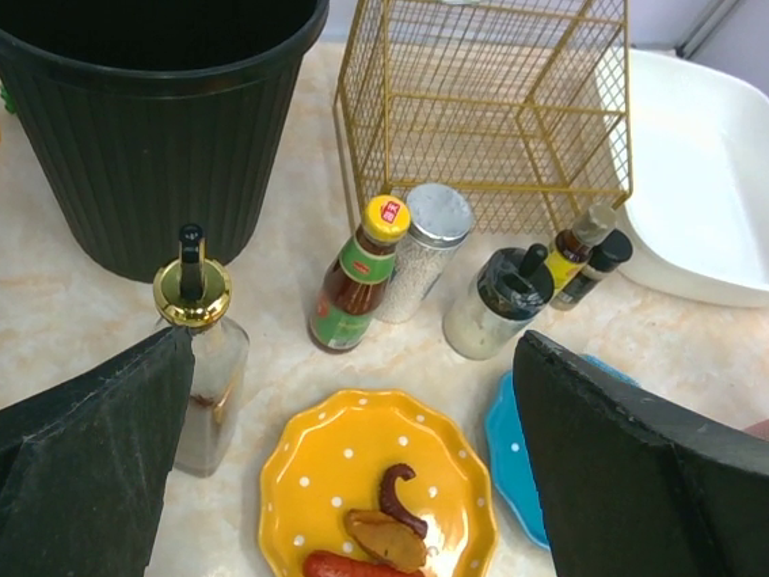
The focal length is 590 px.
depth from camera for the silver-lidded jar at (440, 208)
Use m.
0.471m
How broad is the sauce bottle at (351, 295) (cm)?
4.4cm
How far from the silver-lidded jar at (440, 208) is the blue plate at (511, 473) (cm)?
24.3cm
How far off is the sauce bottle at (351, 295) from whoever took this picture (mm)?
460mm
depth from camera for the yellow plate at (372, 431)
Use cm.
51.0cm
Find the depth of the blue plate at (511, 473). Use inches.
20.2in
